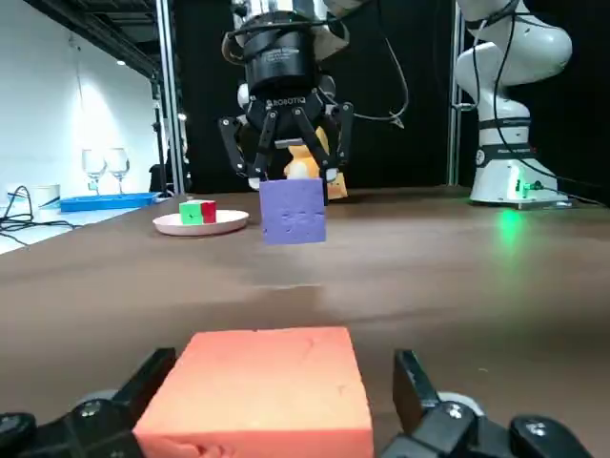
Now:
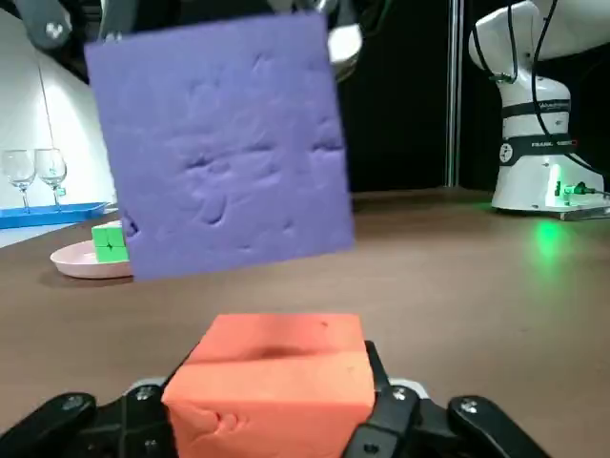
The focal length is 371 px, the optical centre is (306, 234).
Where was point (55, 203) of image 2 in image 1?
[119, 192]
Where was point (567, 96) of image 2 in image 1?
[527, 114]
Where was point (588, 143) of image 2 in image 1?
[549, 150]
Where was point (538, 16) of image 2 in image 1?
[501, 55]
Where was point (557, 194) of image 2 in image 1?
[517, 189]
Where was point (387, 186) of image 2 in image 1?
[395, 184]
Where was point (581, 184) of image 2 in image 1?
[538, 182]
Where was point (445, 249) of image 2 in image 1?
[418, 224]
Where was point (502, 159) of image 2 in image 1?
[477, 162]
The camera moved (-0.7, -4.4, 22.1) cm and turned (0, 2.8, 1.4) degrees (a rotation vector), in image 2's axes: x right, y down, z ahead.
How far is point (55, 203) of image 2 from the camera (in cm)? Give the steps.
In image 1: (119, 192)
Lens distortion: small
Without the rotation = (119, 192) rotated by (0, -2.8, -1.4) degrees = (95, 196)
Shift in x = 95 - 55 = 40 px
Pixels from centre = 95 - 306 = -211 px
Depth = (focal length * move right - pixels from centre * move ahead) / shift = (371 * (-0.7) - (-211) * 22.1) / 40 = (-259.7 - (-4663.1)) / 40 = 4403.4 / 40 = 110.1 cm
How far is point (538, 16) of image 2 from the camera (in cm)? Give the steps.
In image 1: (501, 55)
Lens distortion: small
Without the rotation = (501, 55) rotated by (0, -2.8, -1.4) degrees = (474, 55)
Shift in x = 474 - 538 = -64 px
Pixels from centre = 474 - 306 = 168 px
Depth = (focal length * move right - pixels from centre * move ahead) / shift = (371 * (-0.7) - 168 * 22.1) / (-64) = (-259.7 - 3712.8) / (-64) = -3972.5 / (-64) = 62.1 cm
